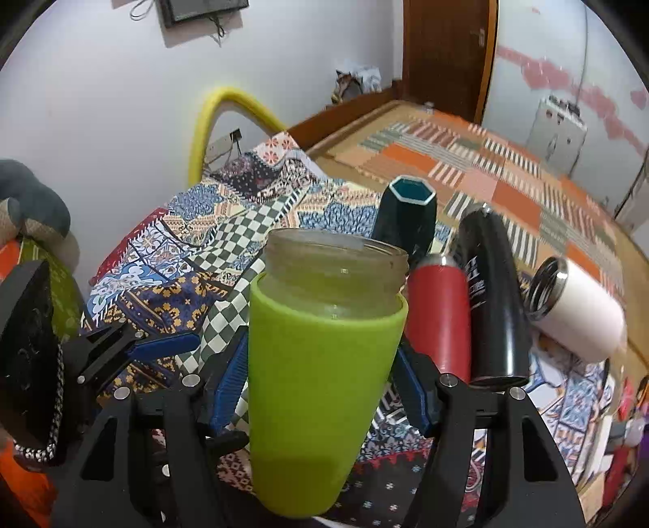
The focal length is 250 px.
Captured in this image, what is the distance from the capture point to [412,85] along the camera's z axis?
6.619 feet

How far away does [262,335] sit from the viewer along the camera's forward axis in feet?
0.26

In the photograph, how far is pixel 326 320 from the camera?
0.229ft

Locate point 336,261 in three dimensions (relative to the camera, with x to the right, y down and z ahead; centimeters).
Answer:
(0.6, -0.2, 7.4)

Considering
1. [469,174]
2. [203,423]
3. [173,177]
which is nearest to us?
[203,423]

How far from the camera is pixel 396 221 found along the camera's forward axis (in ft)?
0.74

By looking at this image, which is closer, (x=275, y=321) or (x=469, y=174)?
(x=275, y=321)

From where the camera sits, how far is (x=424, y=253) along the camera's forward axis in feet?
0.81

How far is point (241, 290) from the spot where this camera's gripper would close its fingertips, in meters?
0.14

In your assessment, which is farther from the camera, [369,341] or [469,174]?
[469,174]

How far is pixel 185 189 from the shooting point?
109.2 cm

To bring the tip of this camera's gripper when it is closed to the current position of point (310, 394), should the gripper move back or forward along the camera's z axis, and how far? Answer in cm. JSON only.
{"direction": "back", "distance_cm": 5.3}

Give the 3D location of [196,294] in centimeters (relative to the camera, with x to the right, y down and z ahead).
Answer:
(-13.7, 2.8, 26.0)

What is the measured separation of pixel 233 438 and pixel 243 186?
1.742 feet

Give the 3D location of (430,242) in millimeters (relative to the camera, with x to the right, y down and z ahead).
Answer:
(117, -28, 241)

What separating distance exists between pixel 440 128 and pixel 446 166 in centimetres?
34.7

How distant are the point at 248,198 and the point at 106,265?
13.77 inches

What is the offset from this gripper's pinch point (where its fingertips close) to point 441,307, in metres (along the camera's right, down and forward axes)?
(0.096, -0.007, 0.049)

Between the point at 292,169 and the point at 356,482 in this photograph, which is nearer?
the point at 356,482

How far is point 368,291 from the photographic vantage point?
7.7 cm

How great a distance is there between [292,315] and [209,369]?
4.2 centimetres

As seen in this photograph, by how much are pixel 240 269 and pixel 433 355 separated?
217 mm

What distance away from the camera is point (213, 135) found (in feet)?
3.50

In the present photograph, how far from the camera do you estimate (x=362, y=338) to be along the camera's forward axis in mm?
74

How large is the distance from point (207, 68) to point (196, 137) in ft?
1.18

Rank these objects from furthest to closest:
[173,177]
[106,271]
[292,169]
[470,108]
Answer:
[470,108] → [173,177] → [292,169] → [106,271]

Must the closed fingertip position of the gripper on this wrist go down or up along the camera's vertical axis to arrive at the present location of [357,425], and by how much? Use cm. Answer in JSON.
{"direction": "down", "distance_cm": 2.8}
